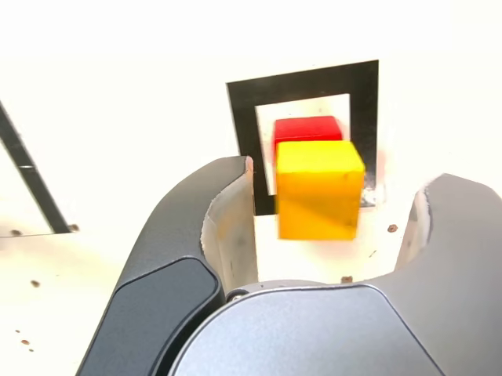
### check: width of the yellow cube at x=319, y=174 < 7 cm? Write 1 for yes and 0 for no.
1

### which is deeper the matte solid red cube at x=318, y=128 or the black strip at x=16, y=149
the black strip

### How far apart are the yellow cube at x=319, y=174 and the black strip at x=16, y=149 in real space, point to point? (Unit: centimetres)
24 cm

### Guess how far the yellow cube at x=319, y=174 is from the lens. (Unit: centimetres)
14 cm

